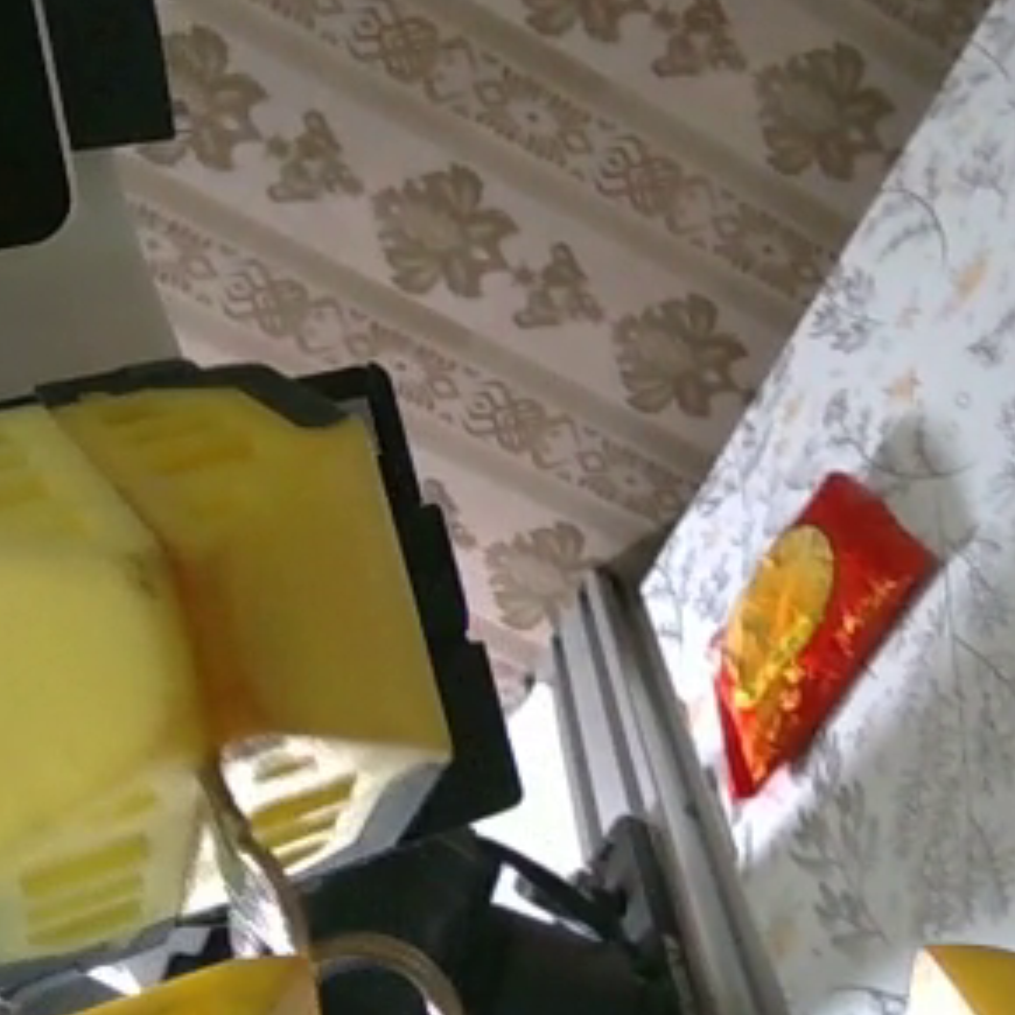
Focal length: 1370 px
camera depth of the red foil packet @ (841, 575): 46 centimeters
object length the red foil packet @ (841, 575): 10 centimeters
